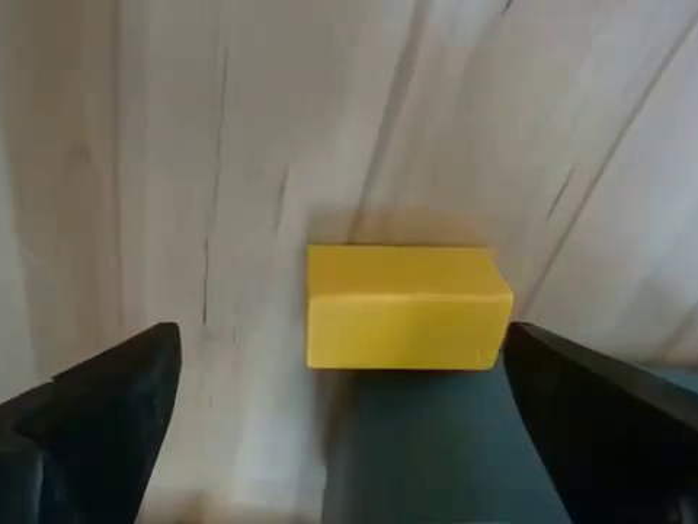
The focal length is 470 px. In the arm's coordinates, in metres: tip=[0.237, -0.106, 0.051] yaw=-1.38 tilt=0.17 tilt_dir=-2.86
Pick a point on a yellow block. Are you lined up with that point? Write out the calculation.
Yellow block: pixel (407, 307)
Spot straight below the gripper: (328, 258)
Gap right in the image ≈ 0.023 m
Gap up in the image ≈ -0.008 m
Image right, in the arm's axes = (cos(yaw), sin(yaw)) = (cos(-1.38), sin(-1.38)) = (0.190, -0.982)
Image up, in the arm's axes = (-sin(yaw), cos(yaw)) = (0.982, 0.190)
Move = gap right * image right + gap up * image up = 0.023 * (0.190, -0.982) + (-0.008) * (0.982, 0.190) = (-0.003, -0.024) m
Goal = tip + move = (0.237, -0.106) + (-0.003, -0.024) = (0.234, -0.130) m
Distance to move = sqrt((-0.003)^2 + (-0.024)^2) = 0.024 m
Lined up (within 0.02 m)? 0.024 >= 0.02, so no
